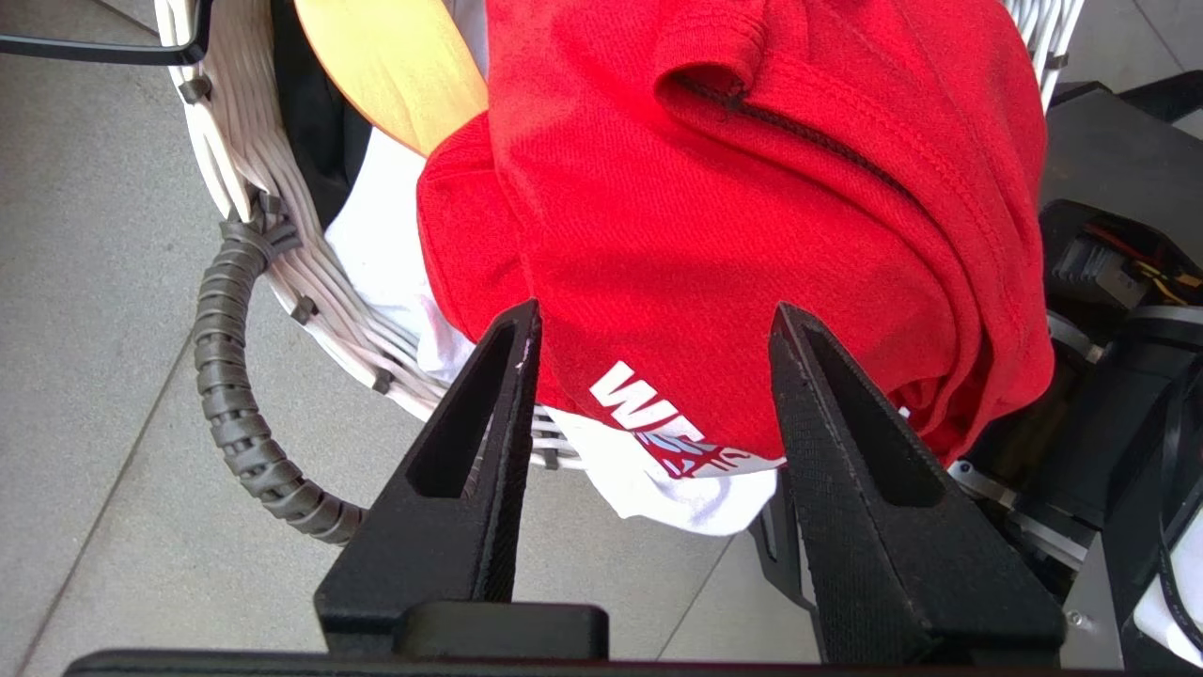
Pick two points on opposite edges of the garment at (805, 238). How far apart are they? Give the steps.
Physical size ≈ 19.5 cm
Opposite edges: (422, 238), (1038, 238)
Apparent size = 1038 − 422 = 616 px
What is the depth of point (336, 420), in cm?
53.8
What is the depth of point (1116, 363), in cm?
38.7
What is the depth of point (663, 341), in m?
0.174
